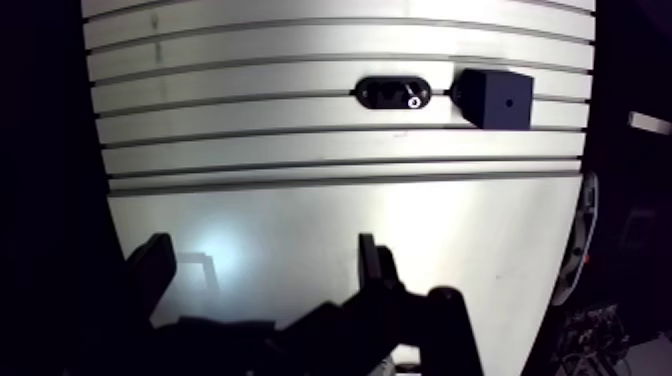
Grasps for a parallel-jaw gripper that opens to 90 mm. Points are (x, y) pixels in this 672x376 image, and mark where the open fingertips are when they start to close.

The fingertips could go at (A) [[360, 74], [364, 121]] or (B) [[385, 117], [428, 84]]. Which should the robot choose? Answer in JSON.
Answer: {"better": "B", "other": "slips"}

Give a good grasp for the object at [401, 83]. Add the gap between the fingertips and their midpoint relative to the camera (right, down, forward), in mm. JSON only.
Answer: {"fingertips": [[411, 73], [412, 121]], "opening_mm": 65, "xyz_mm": [106, -134, 491]}

